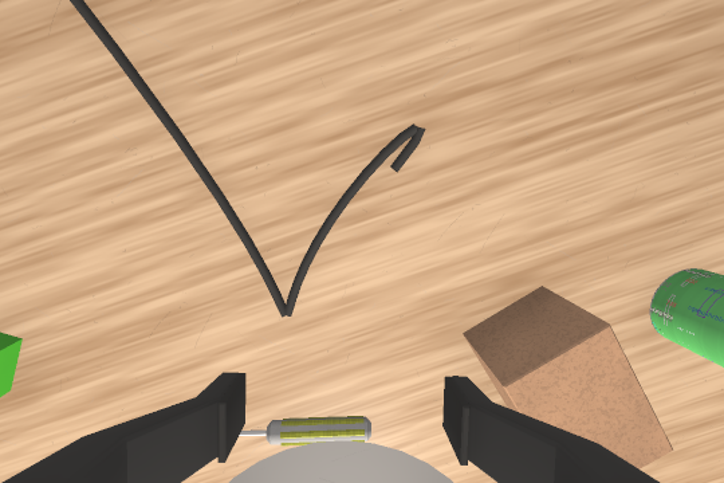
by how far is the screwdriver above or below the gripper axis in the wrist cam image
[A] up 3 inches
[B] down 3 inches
[B]
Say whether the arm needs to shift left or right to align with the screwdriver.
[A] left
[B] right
[A]
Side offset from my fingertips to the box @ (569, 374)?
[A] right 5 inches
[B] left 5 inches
[A]
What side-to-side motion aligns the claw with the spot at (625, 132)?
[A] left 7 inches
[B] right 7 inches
[B]
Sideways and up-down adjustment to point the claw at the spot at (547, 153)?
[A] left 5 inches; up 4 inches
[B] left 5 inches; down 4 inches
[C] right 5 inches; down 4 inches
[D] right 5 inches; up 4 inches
[D]
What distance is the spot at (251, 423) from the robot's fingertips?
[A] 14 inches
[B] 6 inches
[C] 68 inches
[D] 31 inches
[B]
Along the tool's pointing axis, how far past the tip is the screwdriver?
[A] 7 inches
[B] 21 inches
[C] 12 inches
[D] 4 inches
[D]
